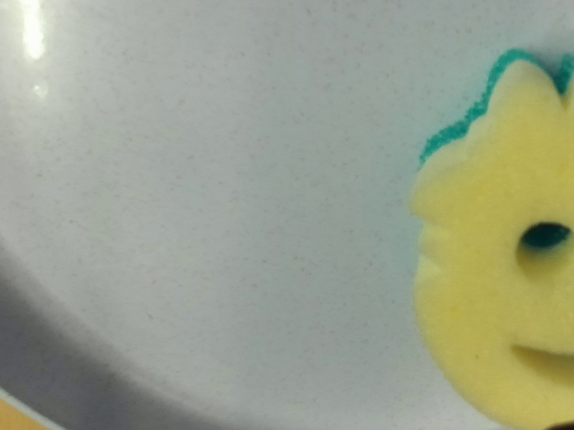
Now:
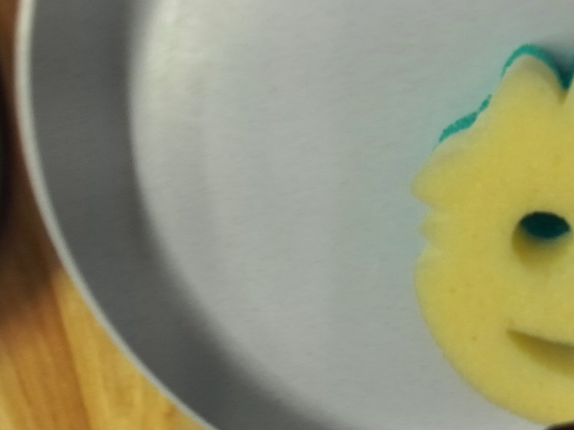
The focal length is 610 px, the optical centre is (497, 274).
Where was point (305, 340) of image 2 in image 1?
[147, 298]
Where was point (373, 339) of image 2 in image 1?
[231, 297]
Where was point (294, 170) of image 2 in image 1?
[125, 83]
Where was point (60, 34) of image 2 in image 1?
out of view
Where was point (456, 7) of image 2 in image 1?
out of view
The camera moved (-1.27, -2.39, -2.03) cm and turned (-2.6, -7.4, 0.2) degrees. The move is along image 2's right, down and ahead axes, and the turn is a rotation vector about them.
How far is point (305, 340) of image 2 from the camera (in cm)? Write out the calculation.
Same point in image 1: (147, 298)
Lens distortion: small
Without the rotation = (147, 298) rotated by (2.6, 7.4, -0.2) degrees = (245, 271)
Disparity in y = 271 - 340 = -69 px
Pixels from centre = 271 - 274 = -3 px
Depth = (focal length * move down - pixels from centre * move ahead) / disparity = (610 * (-2.39) - (-3) * (-2.03)) / (-69) = (-1457.9 - 6.09) / (-69) = -1463.99 / (-69) = 21.2 cm
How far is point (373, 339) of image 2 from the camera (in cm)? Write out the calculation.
Same point in image 1: (231, 297)
Lens distortion: small
Without the rotation = (231, 297) rotated by (2.6, 7.4, -0.2) degrees = (320, 270)
Disparity in y = 270 - 339 = -69 px
Pixels from centre = 270 - 274 = -4 px
Depth = (focal length * move down - pixels from centre * move ahead) / disparity = (610 * (-2.39) - (-4) * (-2.03)) / (-69) = (-1457.9 - 8.12) / (-69) = -1466.02 / (-69) = 21.2 cm
